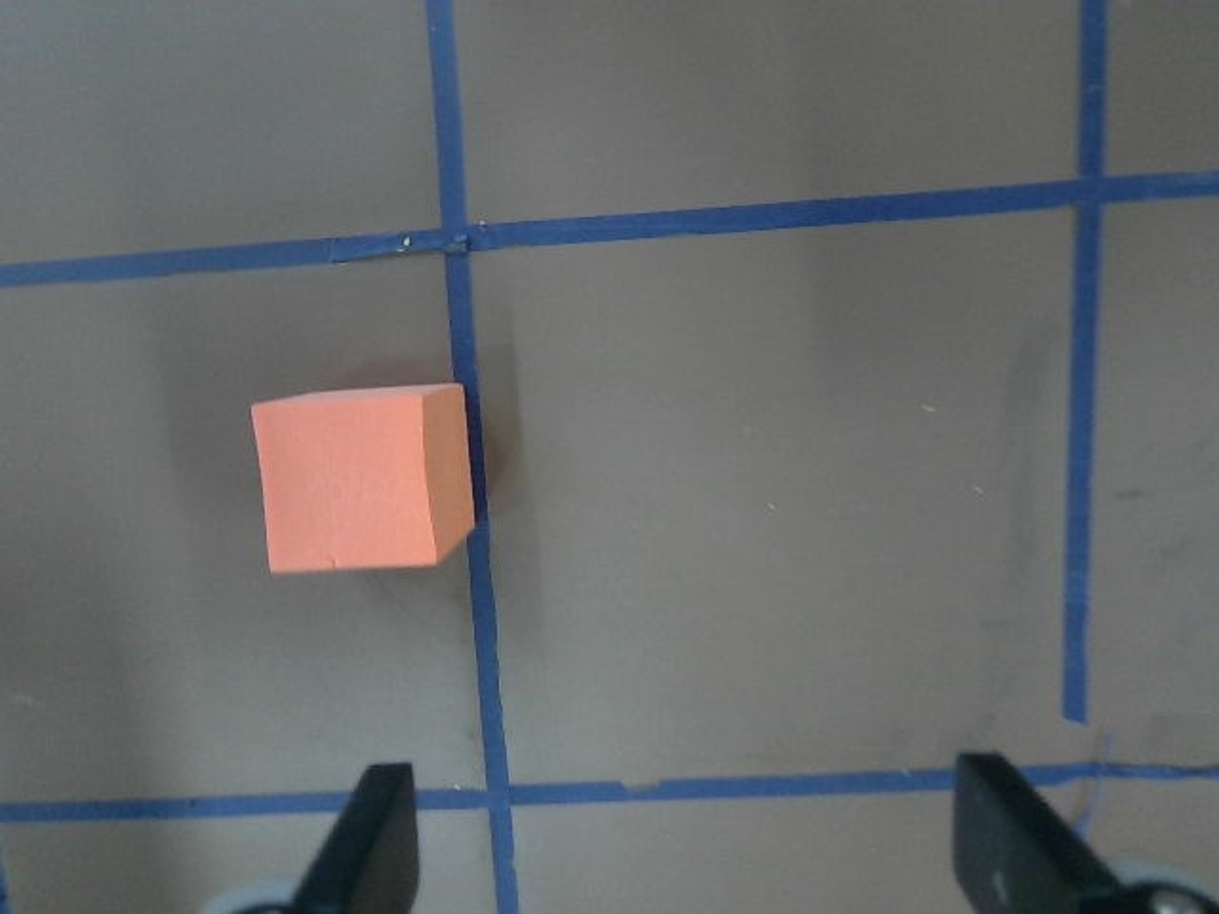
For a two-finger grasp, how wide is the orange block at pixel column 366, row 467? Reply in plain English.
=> Side to side, the width of the orange block at pixel column 366, row 467 is about 7.6 cm.
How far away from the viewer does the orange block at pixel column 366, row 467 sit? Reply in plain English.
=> The scene depth at the orange block at pixel column 366, row 467 is 30.2 cm.
